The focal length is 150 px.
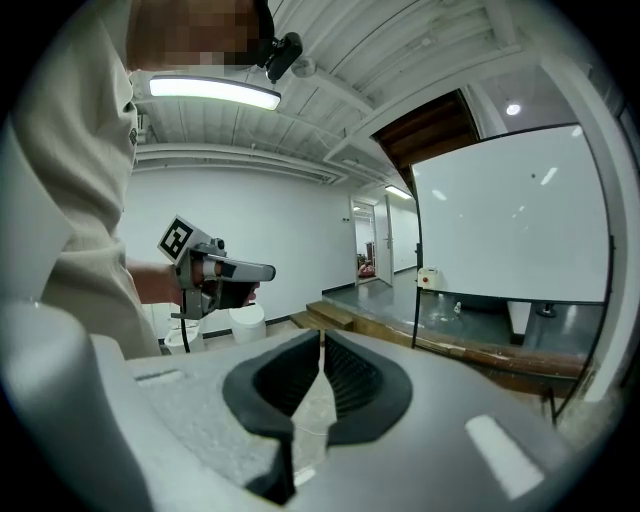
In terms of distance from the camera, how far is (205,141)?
63.11 inches

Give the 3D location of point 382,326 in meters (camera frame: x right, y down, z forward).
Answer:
(0.676, 0.794, 1.511)

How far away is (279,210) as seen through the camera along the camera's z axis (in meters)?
2.436

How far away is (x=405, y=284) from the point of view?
3.058 meters

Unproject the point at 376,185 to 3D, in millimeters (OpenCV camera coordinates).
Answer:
(1328, -1667, 3333)

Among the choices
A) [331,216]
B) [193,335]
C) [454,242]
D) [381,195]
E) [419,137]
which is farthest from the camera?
[381,195]

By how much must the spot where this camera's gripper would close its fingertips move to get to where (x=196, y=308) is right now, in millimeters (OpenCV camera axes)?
(-183, 29, 78)

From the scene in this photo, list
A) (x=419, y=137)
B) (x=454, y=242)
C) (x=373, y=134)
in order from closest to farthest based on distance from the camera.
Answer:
(x=454, y=242) → (x=419, y=137) → (x=373, y=134)

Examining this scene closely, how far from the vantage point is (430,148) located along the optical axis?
1608 mm

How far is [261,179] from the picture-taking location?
2.281 metres

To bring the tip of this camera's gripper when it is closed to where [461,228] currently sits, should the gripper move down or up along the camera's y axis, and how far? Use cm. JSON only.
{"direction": "up", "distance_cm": 20.5}

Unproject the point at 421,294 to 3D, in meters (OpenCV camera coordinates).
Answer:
(1.706, 0.679, 2.256)

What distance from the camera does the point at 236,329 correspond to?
1.437m

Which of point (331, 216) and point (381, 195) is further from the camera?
point (381, 195)

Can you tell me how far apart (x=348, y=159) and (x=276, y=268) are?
7.161ft

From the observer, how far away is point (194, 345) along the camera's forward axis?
3.804 ft

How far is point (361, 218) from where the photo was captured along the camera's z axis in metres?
4.185

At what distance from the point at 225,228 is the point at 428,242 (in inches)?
94.02

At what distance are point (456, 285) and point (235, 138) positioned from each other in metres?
3.027

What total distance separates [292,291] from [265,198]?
5.287ft

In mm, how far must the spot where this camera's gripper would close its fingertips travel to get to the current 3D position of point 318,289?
2724

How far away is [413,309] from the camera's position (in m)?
1.767

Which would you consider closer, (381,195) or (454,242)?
(454,242)

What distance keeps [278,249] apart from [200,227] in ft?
3.991

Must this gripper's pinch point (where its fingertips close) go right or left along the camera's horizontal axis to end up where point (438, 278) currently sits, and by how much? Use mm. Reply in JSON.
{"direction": "right", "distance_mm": 730}

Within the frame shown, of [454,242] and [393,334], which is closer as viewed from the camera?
[454,242]

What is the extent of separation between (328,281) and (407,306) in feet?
4.871
